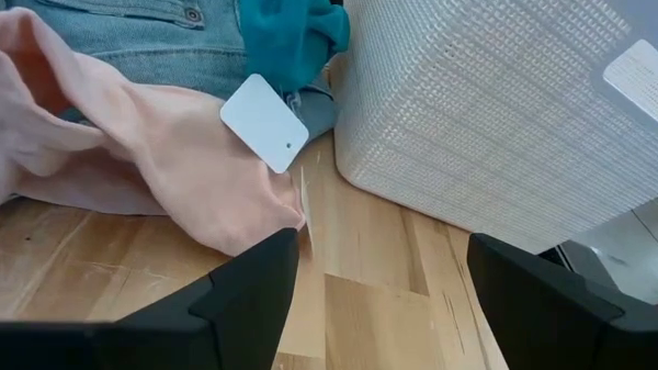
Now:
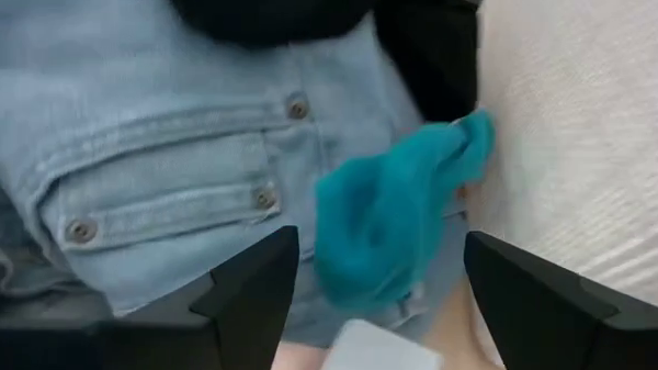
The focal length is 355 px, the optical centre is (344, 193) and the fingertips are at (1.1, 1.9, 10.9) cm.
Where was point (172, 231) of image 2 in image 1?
[123, 12]
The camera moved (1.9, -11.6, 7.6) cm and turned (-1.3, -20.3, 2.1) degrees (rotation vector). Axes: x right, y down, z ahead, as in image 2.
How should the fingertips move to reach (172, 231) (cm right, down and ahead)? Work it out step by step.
Match in image 1: (123, 12)
Lens distortion: small
Without the rotation = (123, 12) rotated by (1.3, 20.3, -2.1) degrees = (264, 32)
Shift in y = 32 − 231 = -199 px
Pixels from centre = 32 − 193 = -161 px
Depth = (focal length × move down − pixels from centre × move ahead) / shift = (355 × (-11.6) − (-161) × 7.6) / (-199) = (-4118 − (-1223.6)) / (-199) = -2894.4 / (-199) = 14.5 cm
Right of the camera = (x − centre x) × depth / focal length = (172 − 344) × 14.5 / 355 = -7.0 cm
Down from the camera = (y − centre y) × depth / focal length = (231 − 193) × 14.5 / 355 = 1.6 cm
From the fingertips = (right, down, depth) − fingertips = (-7.0, 1.6, 14.5) − (1.1, 1.9, 10.9) = (-8.1, -0.3, 3.6) cm
Between the fingers? no
